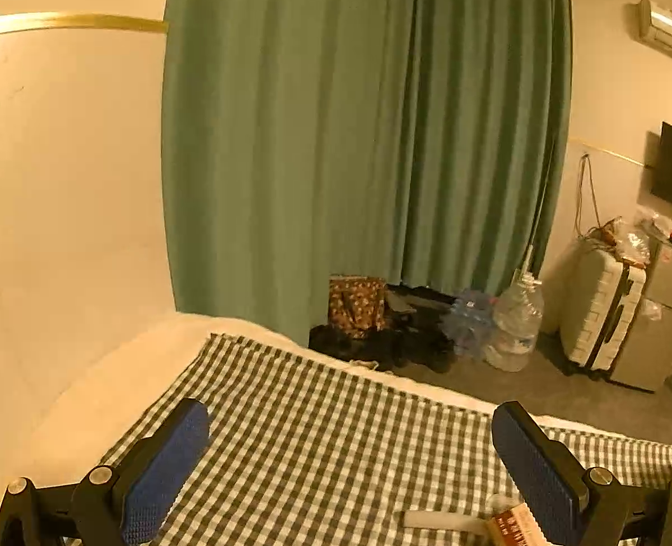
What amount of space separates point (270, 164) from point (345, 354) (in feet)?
2.843

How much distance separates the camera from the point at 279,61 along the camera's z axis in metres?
0.779

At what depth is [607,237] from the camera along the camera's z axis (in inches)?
52.55

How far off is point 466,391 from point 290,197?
3.430 ft

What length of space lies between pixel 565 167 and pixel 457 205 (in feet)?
2.235

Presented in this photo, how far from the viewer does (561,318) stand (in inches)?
65.64

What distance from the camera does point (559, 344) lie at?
5.481ft

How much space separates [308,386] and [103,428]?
31.1cm

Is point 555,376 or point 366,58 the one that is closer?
point 366,58

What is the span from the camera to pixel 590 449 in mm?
351

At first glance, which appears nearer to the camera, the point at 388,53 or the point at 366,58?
the point at 366,58

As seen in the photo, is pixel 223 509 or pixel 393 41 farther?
pixel 393 41

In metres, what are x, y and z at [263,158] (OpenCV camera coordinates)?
(-0.191, -0.303, 0.861)

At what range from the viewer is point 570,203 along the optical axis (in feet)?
5.063

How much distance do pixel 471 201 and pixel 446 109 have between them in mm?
561

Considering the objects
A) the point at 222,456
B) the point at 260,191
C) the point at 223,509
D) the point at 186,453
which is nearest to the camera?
the point at 186,453

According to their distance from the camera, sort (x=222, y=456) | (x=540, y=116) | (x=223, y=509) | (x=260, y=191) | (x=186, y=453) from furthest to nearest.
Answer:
1. (x=540, y=116)
2. (x=260, y=191)
3. (x=222, y=456)
4. (x=223, y=509)
5. (x=186, y=453)

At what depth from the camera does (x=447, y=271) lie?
80.27 inches

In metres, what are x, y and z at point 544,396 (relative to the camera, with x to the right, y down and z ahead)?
(0.944, 0.543, 1.284)

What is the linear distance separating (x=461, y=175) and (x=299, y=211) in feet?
3.841

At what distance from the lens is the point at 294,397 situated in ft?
1.513

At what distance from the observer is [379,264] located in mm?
2043

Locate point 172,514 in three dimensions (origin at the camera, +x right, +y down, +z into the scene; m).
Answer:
(-0.188, 0.264, 0.284)
